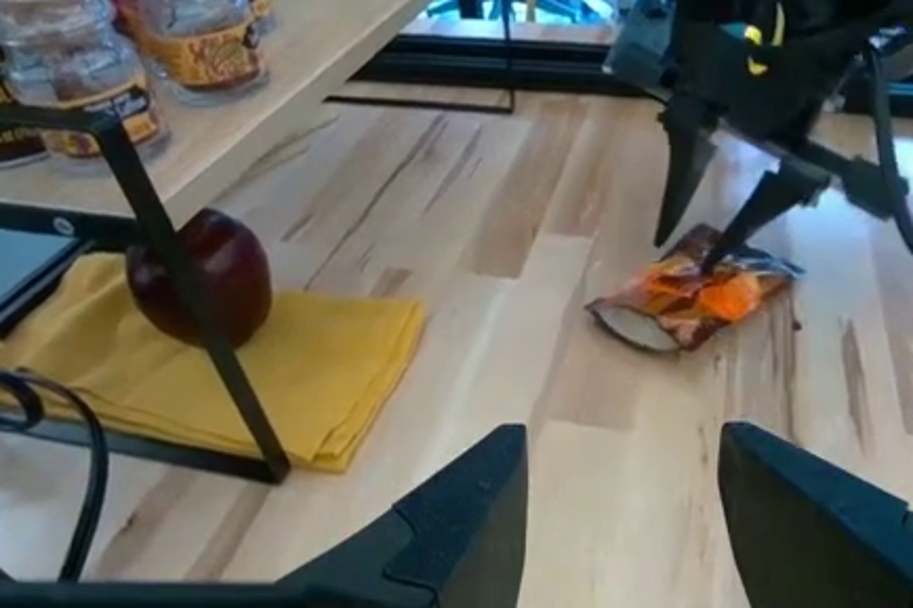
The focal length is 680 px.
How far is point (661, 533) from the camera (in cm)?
29.9
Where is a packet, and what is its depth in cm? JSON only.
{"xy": [676, 304], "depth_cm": 38.6}
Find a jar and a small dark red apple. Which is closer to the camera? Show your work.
Jar: pixel (194, 3), depth ≈ 26.2 cm
Small dark red apple: pixel (228, 255), depth ≈ 35.1 cm
Comparison: 26.2 < 35.1
Closer to the camera: jar
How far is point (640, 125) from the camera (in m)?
0.584
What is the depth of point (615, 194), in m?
0.503
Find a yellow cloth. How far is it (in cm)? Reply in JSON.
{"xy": [325, 358], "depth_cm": 37.4}
